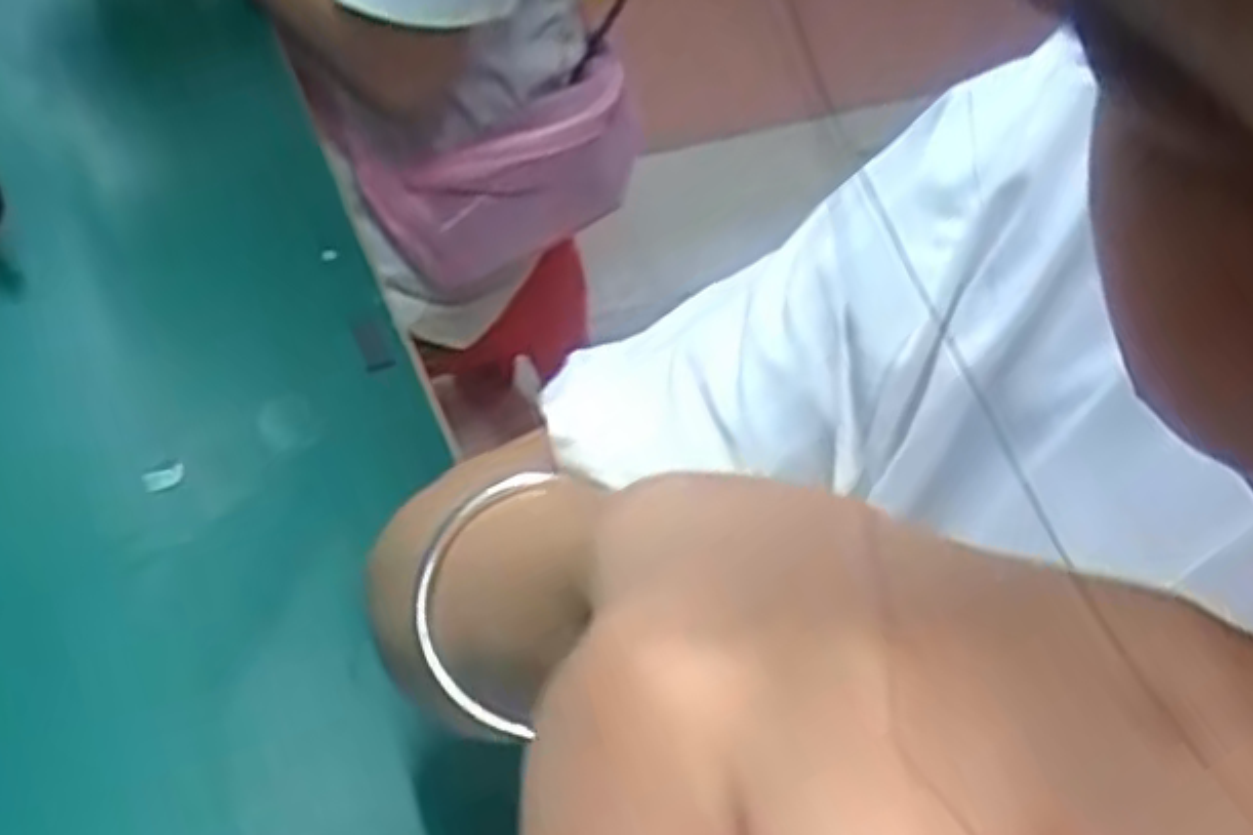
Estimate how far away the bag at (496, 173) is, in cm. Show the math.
Endpoints: (359, 192), (636, 127)
Actual size: about 20.1 cm
Size in the image = sqrt((636 - 359)^2 + (192 - 127)^2) = 285 px
Focal length: about 1170 px
Depth = focal length * actual size / size in the image = 1170 * 20.1 / 285 = 82.5 cm
